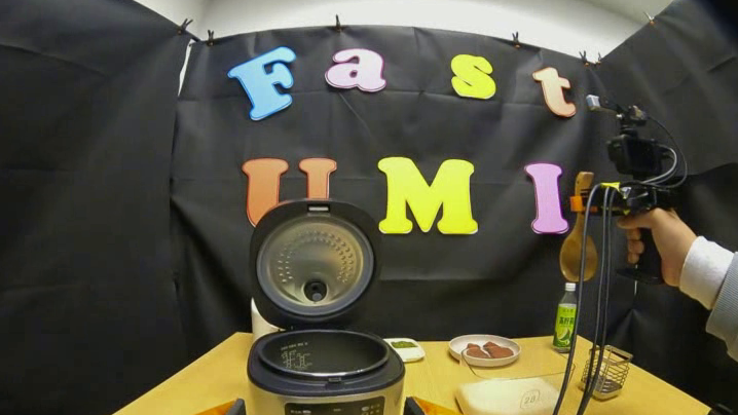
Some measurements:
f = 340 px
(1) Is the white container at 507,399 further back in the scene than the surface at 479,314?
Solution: no
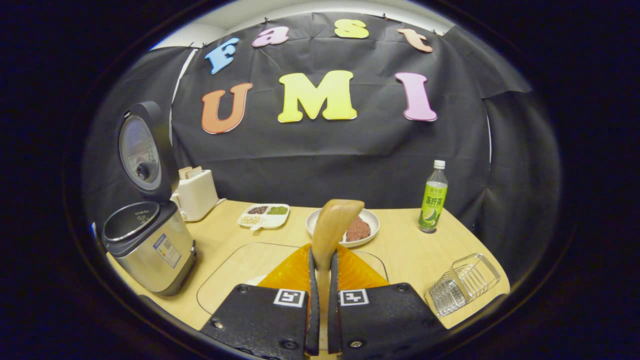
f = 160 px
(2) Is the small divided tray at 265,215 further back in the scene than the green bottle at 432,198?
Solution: yes
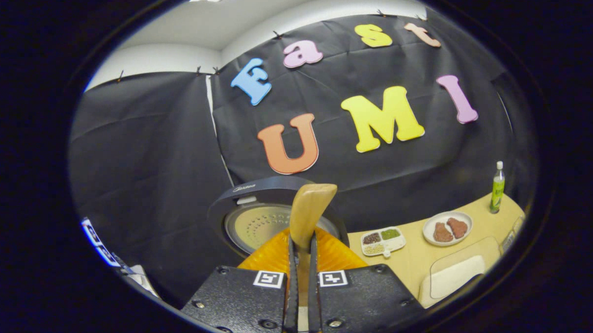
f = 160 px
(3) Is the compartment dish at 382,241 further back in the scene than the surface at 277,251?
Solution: yes
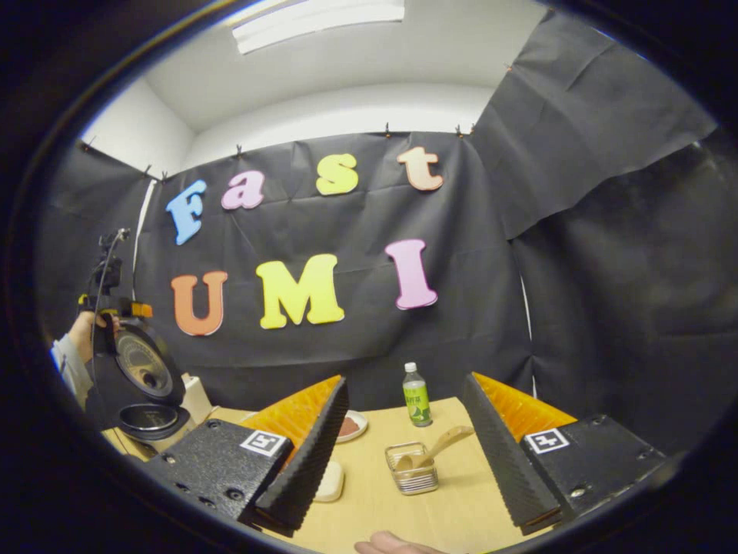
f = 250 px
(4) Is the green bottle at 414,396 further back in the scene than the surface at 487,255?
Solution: no
